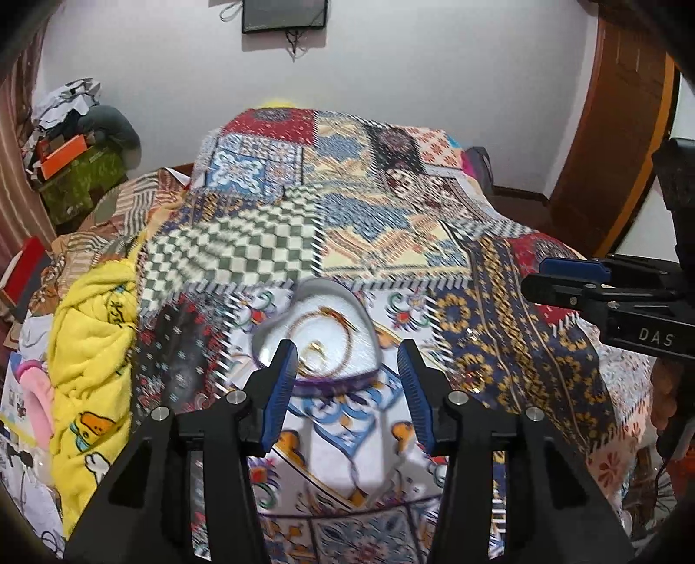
**Question:** Estimate how far the surface at (513, 390) lies from the surface at (317, 274) in the physical scene.
**Answer:** Around 0.231 metres.

**Question:** Is the distance from the camera to the patchwork quilt seen at (348, 225) smaller than the distance from the camera to the surface at (491, 76)?
**Answer:** Yep.

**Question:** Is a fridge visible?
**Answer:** Nope.

**Question:** Quick one: depth of the heart-shaped box?
**Answer:** 0.228 metres from the camera.

